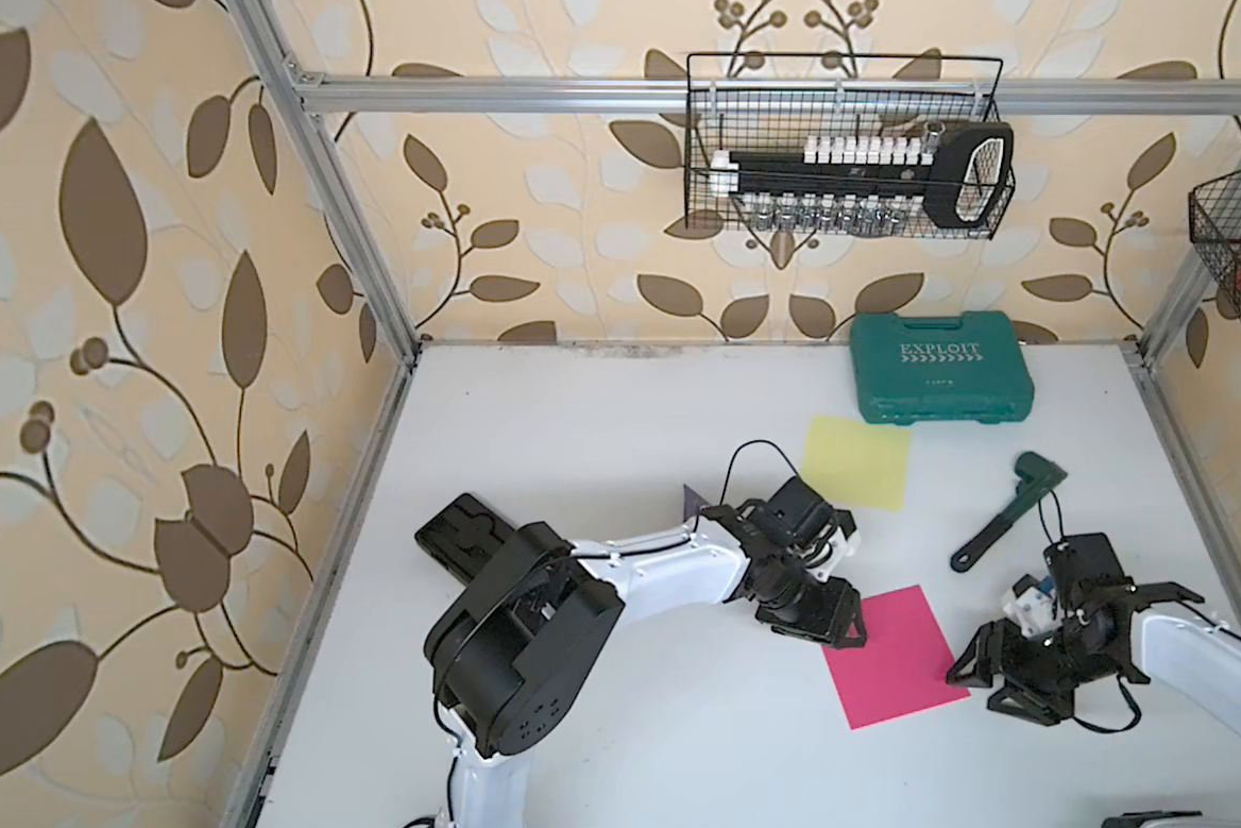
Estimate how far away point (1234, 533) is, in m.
1.063
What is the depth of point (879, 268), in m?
1.158
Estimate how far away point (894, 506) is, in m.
1.046
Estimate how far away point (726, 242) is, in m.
1.128
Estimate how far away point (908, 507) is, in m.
1.051
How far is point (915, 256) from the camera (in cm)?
113.9
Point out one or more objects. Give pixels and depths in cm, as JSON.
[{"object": "black flat tray", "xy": [472, 530], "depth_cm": 101.4}, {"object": "black socket holder tool", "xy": [963, 171], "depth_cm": 85.4}]
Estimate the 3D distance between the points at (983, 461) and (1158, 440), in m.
0.265
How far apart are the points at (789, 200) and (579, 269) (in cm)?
40.6
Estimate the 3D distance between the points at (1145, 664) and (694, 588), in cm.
36.4
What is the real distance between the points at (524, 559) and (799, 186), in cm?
53.6
